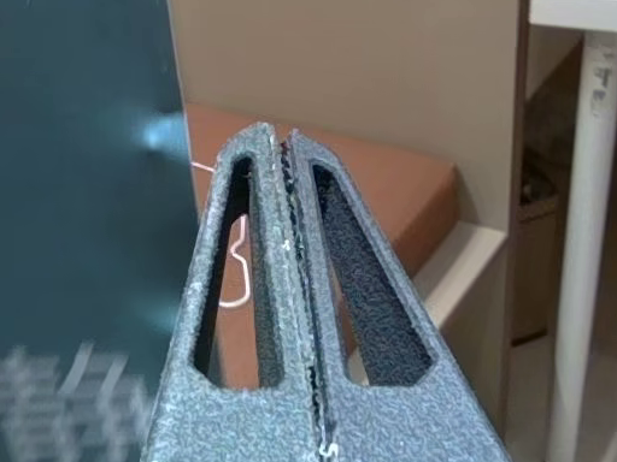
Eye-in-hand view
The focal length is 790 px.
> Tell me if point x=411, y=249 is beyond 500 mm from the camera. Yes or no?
yes
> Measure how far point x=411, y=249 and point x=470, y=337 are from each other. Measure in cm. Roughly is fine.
26 cm
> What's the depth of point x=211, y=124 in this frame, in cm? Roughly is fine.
107 cm
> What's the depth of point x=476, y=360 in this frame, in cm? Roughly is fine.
111 cm
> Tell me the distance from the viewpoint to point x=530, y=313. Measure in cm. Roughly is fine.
137 cm
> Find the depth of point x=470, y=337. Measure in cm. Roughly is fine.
109 cm
